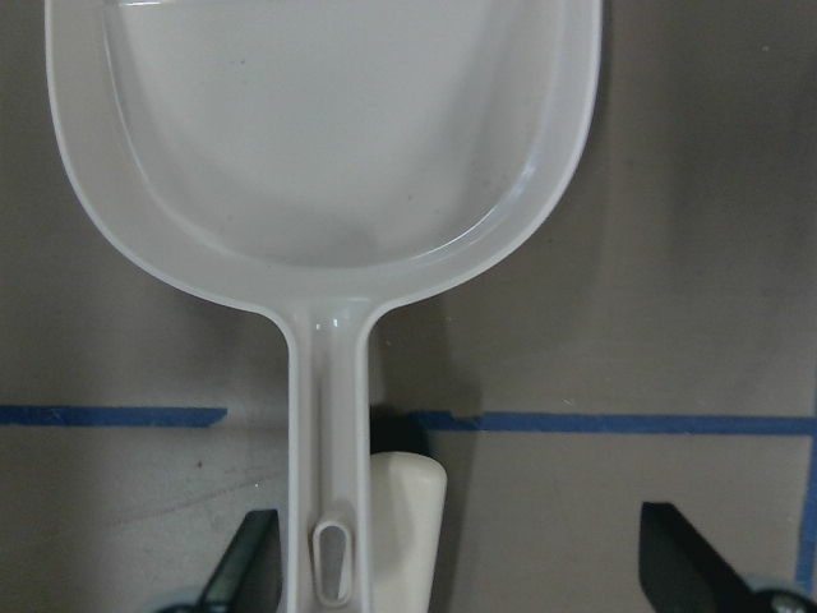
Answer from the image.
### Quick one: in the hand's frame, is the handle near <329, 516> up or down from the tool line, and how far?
0.031 m down

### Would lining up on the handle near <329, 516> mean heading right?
nope

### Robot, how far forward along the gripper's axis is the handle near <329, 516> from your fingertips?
0.066 m

